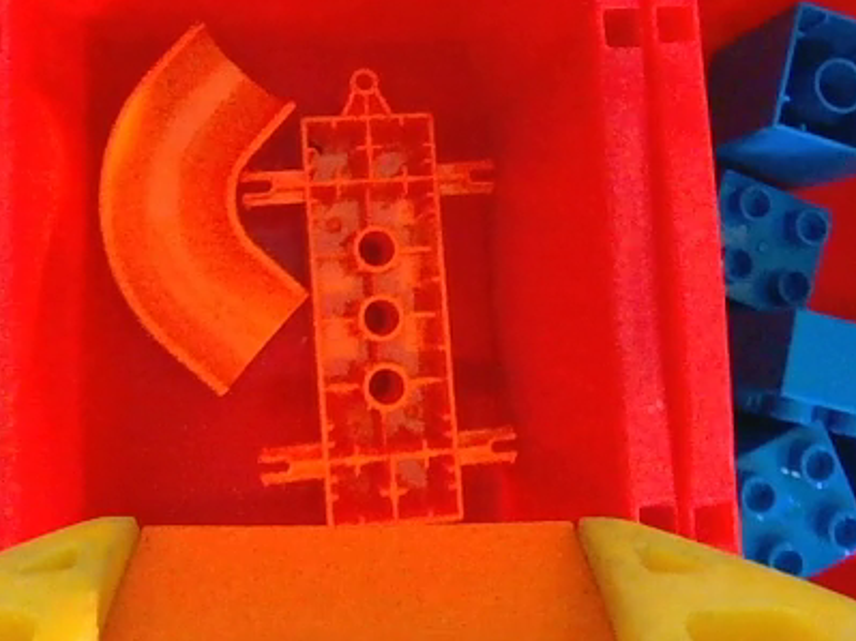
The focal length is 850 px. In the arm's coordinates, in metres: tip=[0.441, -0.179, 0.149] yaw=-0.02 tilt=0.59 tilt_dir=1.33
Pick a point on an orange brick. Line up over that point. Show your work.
Orange brick: at (361, 605)
Where the gripper would land: (359, 572)
Error right in the picture ≈ -0.003 m
Error up in the picture ≈ 0.002 m
Picture right, in the arm's axes = (cos(yaw), sin(yaw)) = (cos(-0.02), sin(-0.02)) = (1.000, -0.020)
Picture up, in the arm's axes = (-sin(yaw), cos(yaw)) = (0.020, 1.000)
Move = error right × picture right + error up × picture up = -0.003 × (1.000, -0.020) + 0.002 × (0.020, 1.000) = (-0.003, 0.002) m
Target = tip + move = (0.441, -0.179) + (-0.003, 0.002) = (0.438, -0.177) m
Length of the move = √((-0.003)² + 0.002²) = 0.004 m
Lined up to begin with (within 0.02 m)? 0.004 < 0.02, so yes
